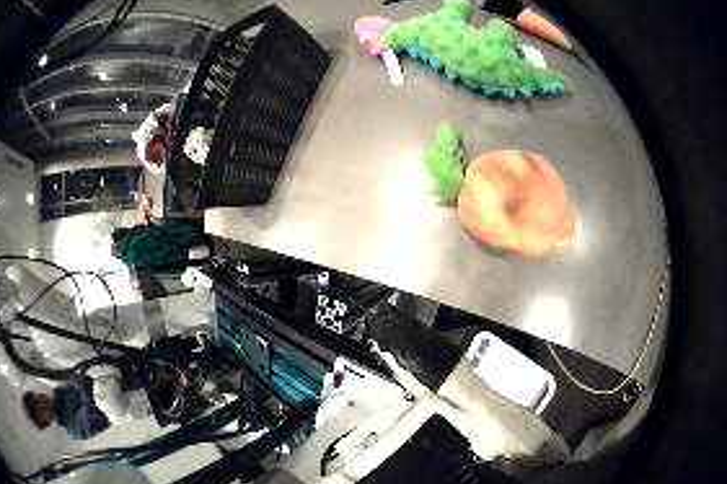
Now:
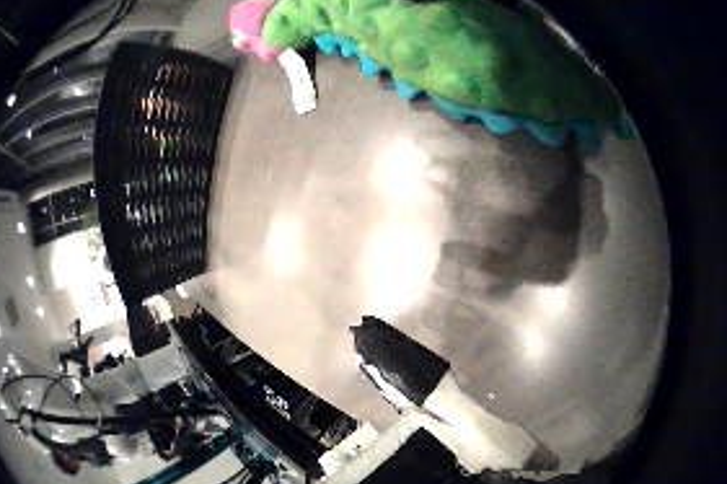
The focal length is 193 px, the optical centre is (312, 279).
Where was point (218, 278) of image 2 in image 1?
[286, 201]
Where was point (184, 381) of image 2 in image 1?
[202, 331]
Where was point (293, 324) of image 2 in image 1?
[371, 213]
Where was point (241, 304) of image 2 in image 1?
[312, 216]
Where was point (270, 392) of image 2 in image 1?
[324, 303]
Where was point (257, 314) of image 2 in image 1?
[331, 218]
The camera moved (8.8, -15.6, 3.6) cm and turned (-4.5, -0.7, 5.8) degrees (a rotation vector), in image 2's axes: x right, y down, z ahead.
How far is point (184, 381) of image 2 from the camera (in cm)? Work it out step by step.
Match in image 1: (202, 331)
Lens distortion: too large to triangulate
Depth by eye ≈ 46.1 cm
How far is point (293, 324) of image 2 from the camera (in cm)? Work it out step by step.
Match in image 1: (371, 213)
Lens distortion: small
Without the rotation = (371, 213) rotated by (4.5, 0.7, -5.8) degrees = (368, 189)
Disparity in y = 189 - 324 = -135 px
Pixels from centre = 189 - 279 = -90 px
Depth = (focal length · move down - pixels from centre · move ahead) / disparity = (193 · (-15.6) - (-90) · 3.6) / (-135) = (-3010.8 - (-324)) / (-135) = -2686.8 / (-135) = 19.9 cm
